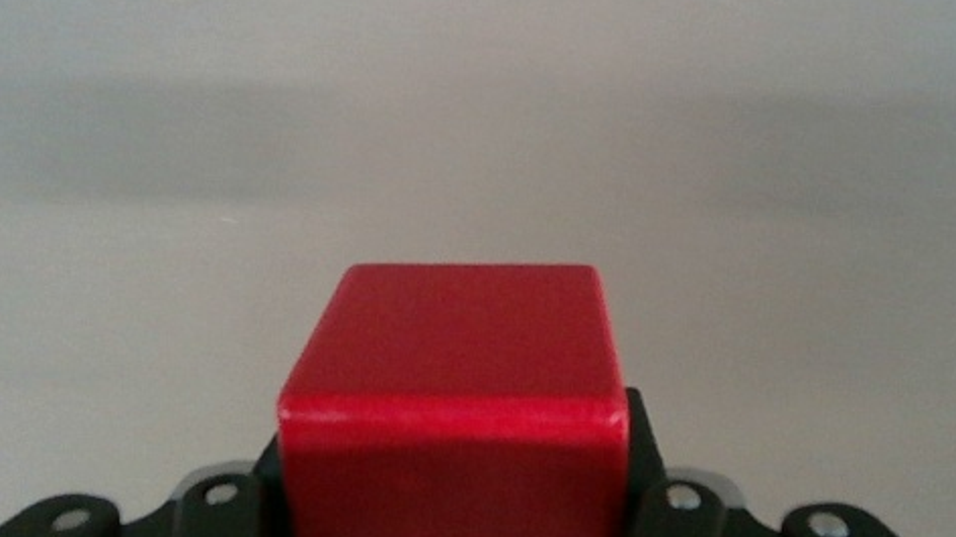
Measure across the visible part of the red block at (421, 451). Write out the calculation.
True size ≈ 5.0 cm
Endpoints: (282, 451), (626, 451)
Size in the image = 626 - 282 = 344 px
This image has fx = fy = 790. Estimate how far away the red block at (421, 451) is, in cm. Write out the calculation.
Depth = focal length × true size / size in the image = 790 × 5.0 / 344 = 11.5 cm
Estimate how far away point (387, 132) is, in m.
0.343
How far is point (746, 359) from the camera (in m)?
0.388
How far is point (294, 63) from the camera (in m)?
0.331
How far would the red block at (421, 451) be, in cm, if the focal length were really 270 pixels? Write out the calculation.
Depth = focal length × true size / size in the image = 270 × 5.0 / 344 = 3.9 cm
